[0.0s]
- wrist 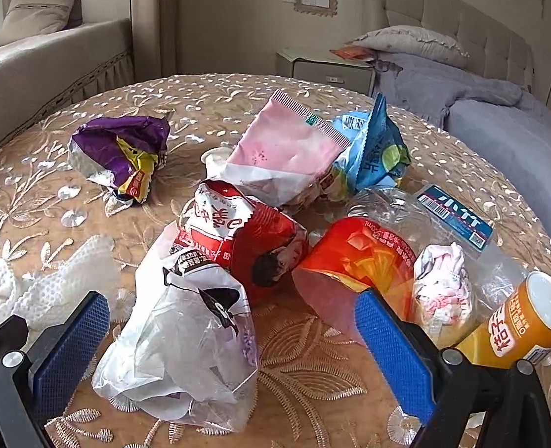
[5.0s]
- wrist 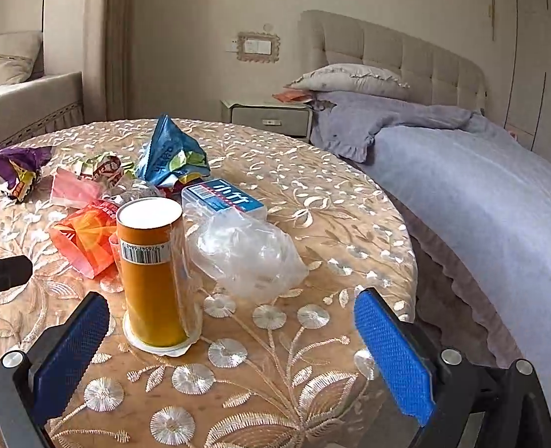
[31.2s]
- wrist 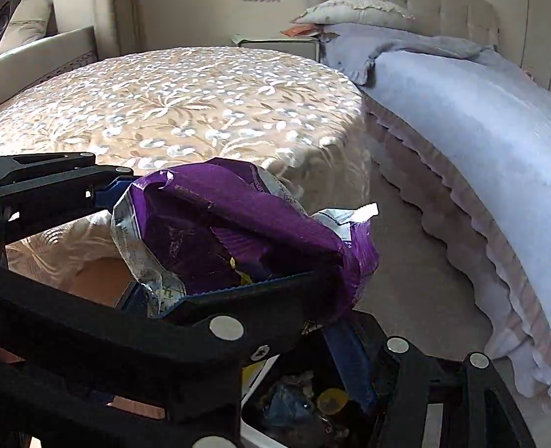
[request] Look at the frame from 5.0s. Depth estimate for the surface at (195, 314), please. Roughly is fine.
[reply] 19 cm.
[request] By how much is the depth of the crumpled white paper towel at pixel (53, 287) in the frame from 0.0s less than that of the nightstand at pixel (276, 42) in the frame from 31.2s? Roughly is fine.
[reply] 136 cm.
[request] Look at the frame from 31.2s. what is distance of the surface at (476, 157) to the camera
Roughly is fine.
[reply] 67 cm.
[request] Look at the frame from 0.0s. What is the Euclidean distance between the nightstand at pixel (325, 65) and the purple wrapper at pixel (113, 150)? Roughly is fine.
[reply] 141 cm.
